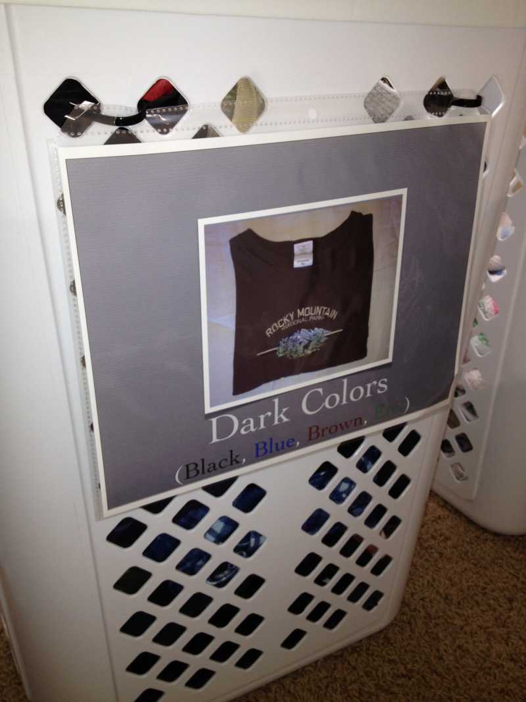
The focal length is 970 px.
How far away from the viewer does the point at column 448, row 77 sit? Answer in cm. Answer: around 57.4 cm
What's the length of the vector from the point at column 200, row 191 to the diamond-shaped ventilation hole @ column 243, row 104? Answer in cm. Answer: around 5.2 cm
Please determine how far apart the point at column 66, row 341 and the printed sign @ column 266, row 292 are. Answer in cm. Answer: around 11.9 cm
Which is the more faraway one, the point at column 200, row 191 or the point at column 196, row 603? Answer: the point at column 196, row 603
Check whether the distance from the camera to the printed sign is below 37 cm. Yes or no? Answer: no
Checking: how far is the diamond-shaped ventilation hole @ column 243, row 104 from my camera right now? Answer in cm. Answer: around 52.5 cm
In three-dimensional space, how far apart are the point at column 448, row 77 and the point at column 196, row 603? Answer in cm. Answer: around 39.7 cm
